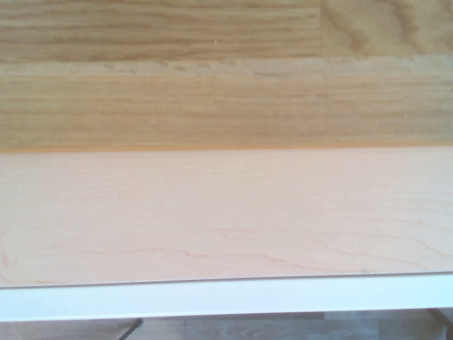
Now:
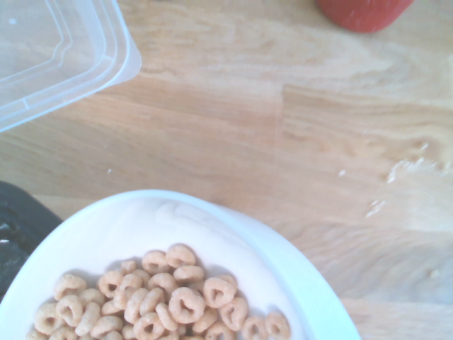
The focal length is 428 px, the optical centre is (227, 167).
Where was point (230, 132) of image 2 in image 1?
out of view
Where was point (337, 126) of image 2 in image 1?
out of view
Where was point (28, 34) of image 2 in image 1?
out of view
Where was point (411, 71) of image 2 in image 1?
out of view
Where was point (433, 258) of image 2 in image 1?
out of view
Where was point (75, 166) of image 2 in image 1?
out of view
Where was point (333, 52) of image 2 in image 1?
out of view
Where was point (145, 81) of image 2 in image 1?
out of view
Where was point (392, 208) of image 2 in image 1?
out of view
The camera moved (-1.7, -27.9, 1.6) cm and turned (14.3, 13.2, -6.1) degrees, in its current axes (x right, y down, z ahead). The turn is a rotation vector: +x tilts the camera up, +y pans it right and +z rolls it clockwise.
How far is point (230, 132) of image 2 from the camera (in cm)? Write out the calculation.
Same point in image 1: out of view, so can't triangulate
Estimated depth ≈ 29.7 cm
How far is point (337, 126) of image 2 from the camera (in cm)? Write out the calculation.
Same point in image 1: out of view, so can't triangulate
Estimated depth ≈ 32.1 cm
